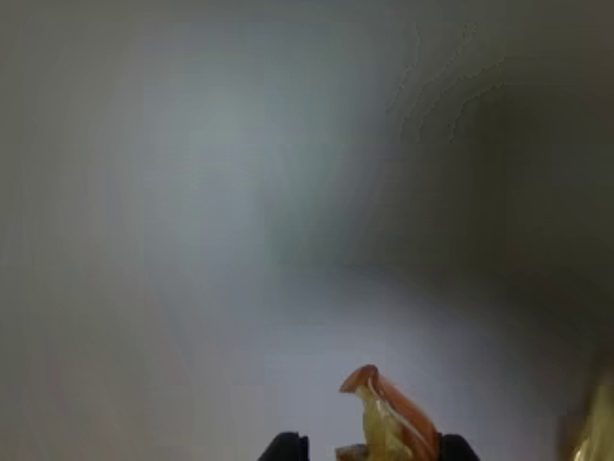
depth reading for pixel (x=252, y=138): 20.4 cm
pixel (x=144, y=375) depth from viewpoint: 22.1 cm
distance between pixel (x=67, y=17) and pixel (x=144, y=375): 12.0 cm
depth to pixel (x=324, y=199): 20.3 cm
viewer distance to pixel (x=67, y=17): 20.9 cm
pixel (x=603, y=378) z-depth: 19.4 cm
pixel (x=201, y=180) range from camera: 20.9 cm
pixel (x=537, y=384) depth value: 19.8 cm
